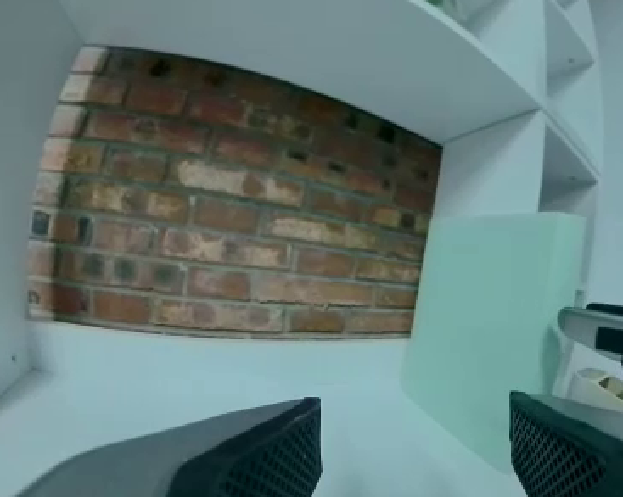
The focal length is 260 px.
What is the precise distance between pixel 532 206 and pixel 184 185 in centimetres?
54.3

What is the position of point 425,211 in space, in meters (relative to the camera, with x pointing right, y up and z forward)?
(0.256, 0.092, 0.552)

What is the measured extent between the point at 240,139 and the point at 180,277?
0.833 ft

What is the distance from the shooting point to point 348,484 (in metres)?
0.181

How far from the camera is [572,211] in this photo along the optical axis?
363 mm

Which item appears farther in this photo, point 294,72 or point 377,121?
point 377,121

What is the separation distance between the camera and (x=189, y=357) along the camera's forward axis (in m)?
0.394

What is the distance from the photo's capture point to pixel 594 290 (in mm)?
302

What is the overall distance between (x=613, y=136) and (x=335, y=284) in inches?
33.03

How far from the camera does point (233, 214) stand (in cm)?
47.4

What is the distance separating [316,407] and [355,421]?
26.3 cm

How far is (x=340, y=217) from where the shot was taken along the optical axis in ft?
1.682

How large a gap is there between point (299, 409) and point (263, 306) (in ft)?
1.379

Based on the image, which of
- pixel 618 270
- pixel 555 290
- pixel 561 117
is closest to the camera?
pixel 555 290

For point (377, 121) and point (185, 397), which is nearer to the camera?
point (185, 397)

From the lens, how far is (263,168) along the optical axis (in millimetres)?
479

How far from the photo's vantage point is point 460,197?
39.4 centimetres

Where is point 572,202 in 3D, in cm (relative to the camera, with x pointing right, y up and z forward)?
(54.5, 12.0, 36.2)

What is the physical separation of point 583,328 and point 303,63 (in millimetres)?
472

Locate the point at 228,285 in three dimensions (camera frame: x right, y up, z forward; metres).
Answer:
(-0.149, -0.064, 0.477)

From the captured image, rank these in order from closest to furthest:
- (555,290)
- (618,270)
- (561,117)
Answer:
(555,290) → (561,117) → (618,270)

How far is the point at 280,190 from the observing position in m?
0.487

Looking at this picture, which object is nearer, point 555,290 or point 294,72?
point 555,290
